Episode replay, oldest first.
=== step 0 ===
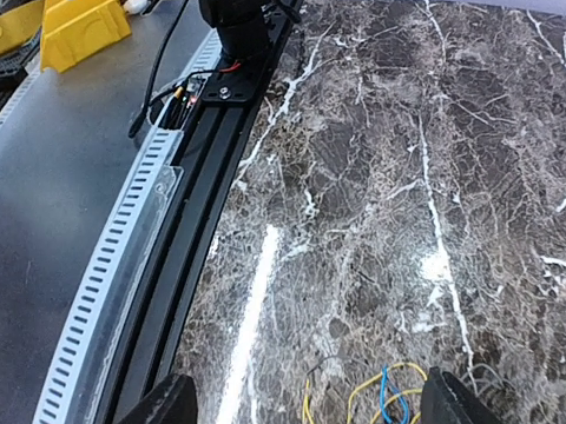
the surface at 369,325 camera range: 0.304 meters
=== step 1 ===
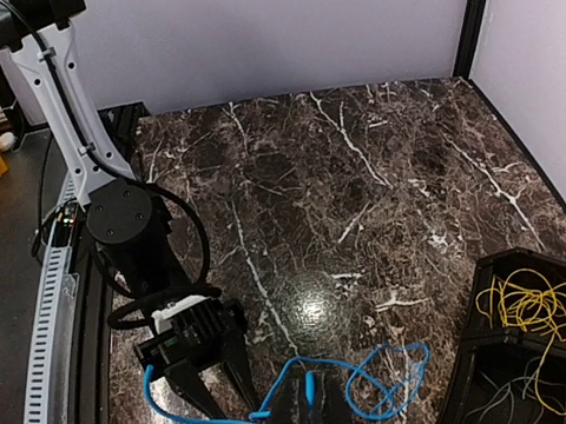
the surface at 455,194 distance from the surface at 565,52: 0.309 meters
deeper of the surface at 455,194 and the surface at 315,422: the surface at 455,194
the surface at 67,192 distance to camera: 0.644 meters
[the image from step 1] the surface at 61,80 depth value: 0.310 meters
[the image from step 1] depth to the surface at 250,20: 0.705 meters
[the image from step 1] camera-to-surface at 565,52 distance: 0.507 meters
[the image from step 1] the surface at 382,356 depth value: 0.446 meters
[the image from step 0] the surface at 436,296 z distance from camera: 0.305 meters
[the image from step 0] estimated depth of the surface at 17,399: 0.312 meters
